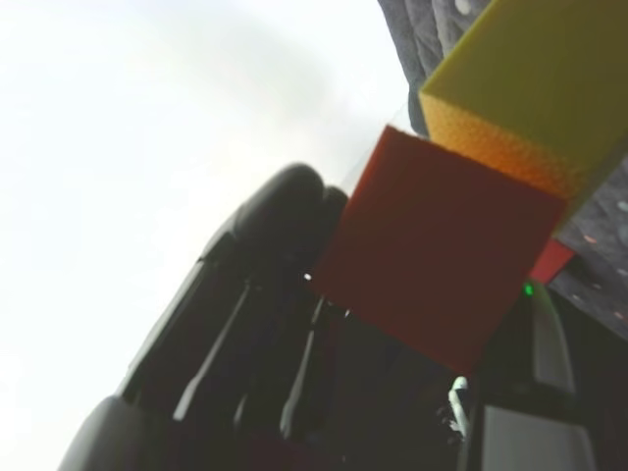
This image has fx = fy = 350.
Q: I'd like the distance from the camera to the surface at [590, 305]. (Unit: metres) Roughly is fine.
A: approximately 0.27 metres
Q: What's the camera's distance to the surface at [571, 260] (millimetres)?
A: approximately 224 millimetres
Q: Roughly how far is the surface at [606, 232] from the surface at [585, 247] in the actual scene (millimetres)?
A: approximately 36 millimetres
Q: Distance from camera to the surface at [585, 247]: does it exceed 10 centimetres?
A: yes
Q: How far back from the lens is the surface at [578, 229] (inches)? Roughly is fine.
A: approximately 7 inches
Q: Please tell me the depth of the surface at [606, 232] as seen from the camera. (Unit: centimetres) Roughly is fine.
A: approximately 16 centimetres
